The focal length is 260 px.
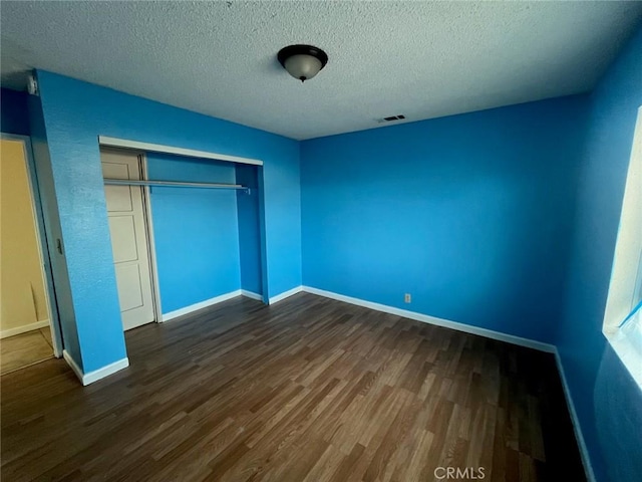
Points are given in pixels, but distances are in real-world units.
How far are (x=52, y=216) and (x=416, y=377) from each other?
3358 millimetres

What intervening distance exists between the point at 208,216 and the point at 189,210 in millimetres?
276

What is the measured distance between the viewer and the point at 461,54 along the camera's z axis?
5.29ft

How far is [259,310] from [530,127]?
147 inches

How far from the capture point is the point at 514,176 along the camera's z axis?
2557 mm

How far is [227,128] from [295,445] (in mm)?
3117

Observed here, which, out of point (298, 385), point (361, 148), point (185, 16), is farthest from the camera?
point (361, 148)

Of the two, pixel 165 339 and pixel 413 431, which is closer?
pixel 413 431

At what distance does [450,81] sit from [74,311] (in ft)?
11.5

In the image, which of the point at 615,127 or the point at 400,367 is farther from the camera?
the point at 400,367

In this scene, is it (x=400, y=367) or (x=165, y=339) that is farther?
(x=165, y=339)

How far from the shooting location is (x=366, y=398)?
2039 millimetres

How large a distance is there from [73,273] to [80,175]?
0.78m

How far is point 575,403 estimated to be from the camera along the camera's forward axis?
1.76 metres

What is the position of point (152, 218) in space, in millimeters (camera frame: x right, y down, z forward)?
(-2055, -276, 3150)

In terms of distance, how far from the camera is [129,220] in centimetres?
301

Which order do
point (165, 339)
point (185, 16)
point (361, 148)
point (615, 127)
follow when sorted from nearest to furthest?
point (185, 16) < point (615, 127) < point (165, 339) < point (361, 148)

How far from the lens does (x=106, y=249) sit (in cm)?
220

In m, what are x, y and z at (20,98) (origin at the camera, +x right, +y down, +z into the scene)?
(-2.52, -1.19, 2.16)

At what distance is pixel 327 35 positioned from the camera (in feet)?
4.62

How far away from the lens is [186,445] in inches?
64.3

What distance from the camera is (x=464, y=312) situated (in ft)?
9.80

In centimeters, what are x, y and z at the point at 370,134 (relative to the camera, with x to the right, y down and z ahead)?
(66, -141, 340)
